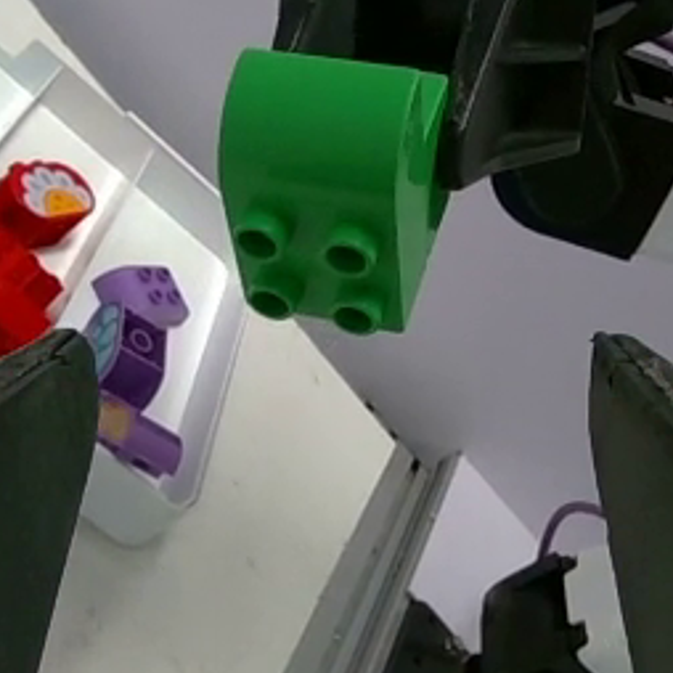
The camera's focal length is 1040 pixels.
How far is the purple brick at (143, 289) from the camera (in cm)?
64.6
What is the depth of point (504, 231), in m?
0.794
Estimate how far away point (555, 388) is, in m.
0.825
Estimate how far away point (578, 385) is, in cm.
82.0
